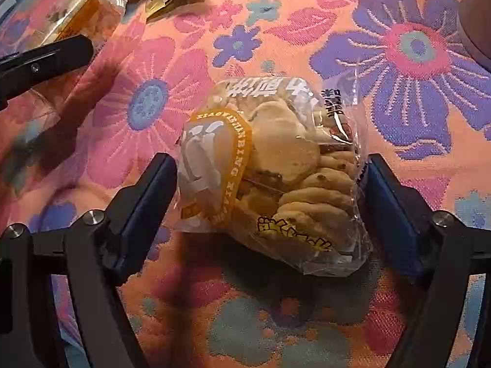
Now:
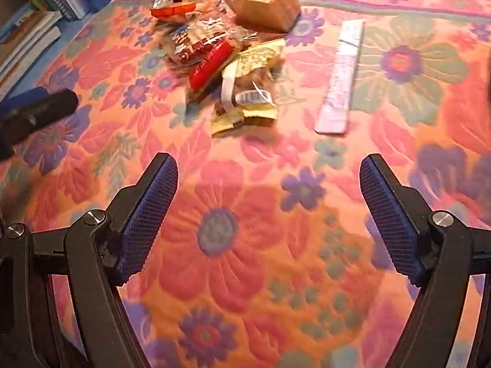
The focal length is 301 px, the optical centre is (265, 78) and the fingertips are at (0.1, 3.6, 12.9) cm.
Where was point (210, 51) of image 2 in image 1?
out of view
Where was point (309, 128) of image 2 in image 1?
out of view
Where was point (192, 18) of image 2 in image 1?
out of view
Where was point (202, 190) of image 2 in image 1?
[134, 69]
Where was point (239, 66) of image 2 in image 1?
out of view
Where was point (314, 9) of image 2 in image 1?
out of view
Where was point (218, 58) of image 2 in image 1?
out of view
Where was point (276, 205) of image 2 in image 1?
[208, 63]
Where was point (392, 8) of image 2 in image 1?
out of view
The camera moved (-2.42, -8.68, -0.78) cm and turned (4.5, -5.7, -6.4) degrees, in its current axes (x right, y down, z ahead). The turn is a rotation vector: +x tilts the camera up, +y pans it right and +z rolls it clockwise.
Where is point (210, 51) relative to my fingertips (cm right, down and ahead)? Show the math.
Same point in image 1: out of view, so can't triangulate
Depth ≈ 29.9 cm
Right of the camera = (x - centre x) · depth / focal length = (210 - 265) · 29.9 / 301 = -5.5 cm
Down from the camera = (y - centre y) · depth / focal length = (51 - 78) · 29.9 / 301 = -2.7 cm
Offset = (right, down, depth) - fingertips = (-5.5, -2.7, 29.9) - (0.1, 3.6, 12.9) = (-5.6, -6.3, 17.0) cm
Between the fingers? no
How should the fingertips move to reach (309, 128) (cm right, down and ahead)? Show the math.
Same point in image 1: out of view, so can't triangulate
Depth ≈ 23.6 cm
Right of the camera = (x - centre x) · depth / focal length = (309 - 265) · 23.6 / 301 = 3.4 cm
Down from the camera = (y - centre y) · depth / focal length = (128 - 78) · 23.6 / 301 = 3.9 cm
Offset = (right, down, depth) - fingertips = (3.4, 3.9, 23.6) - (0.1, 3.6, 12.9) = (3.3, 0.3, 10.7) cm
Between the fingers? no
